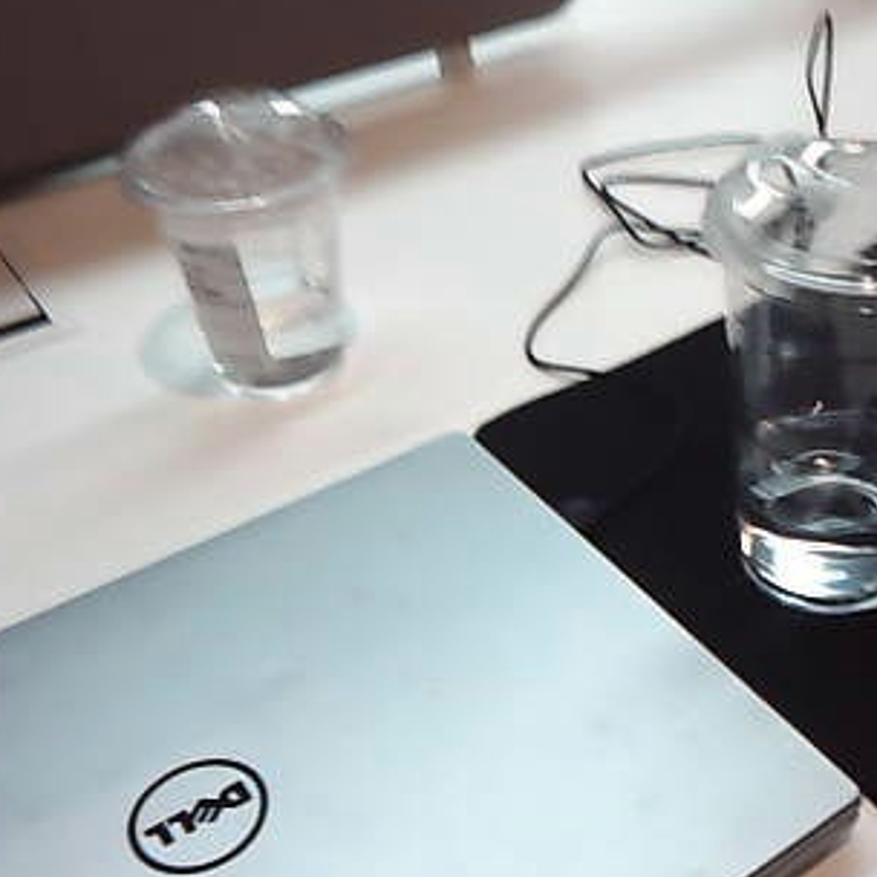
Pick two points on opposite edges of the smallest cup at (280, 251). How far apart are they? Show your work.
Actual size ~ 12.9 cm
Opposite edges: (205, 98), (336, 365)
Size in the image = sqrt((336 - 205)**2 + (365 - 98)**2) = 297 px
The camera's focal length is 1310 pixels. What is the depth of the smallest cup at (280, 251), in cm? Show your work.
Distance = focal length * actual size / size in the image = 1310 * 12.9 / 297 = 56.9 cm
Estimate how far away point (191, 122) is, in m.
0.564
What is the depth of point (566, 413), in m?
0.566
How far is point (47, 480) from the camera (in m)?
0.548
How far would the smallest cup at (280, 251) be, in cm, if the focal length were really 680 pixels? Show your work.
Distance = focal length * actual size / size in the image = 680 * 12.9 / 297 = 29.5 cm
